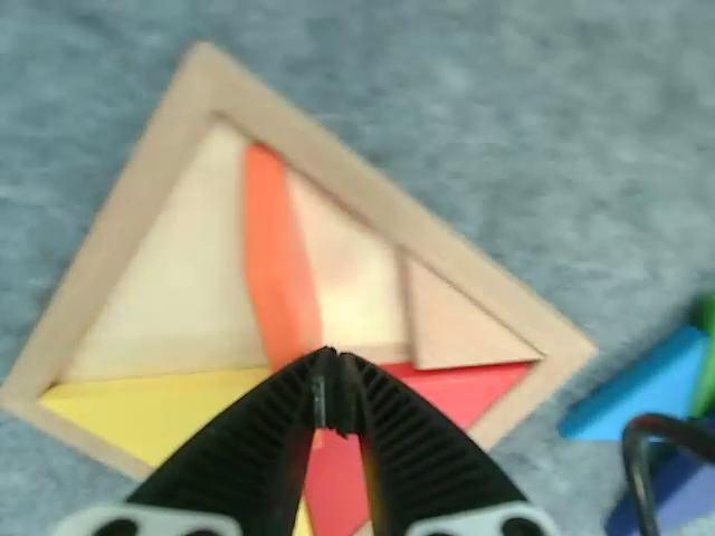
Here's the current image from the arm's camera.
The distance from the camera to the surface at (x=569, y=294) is 137 mm.
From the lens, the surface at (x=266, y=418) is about 98 mm away.
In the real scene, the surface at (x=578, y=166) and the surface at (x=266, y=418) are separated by 93 mm, point to point.
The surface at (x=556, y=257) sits 133 mm from the camera.
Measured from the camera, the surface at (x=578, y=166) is 124 mm away.
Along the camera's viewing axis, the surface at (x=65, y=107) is 121 mm out.
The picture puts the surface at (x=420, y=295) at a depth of 129 mm.
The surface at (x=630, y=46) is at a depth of 114 mm.
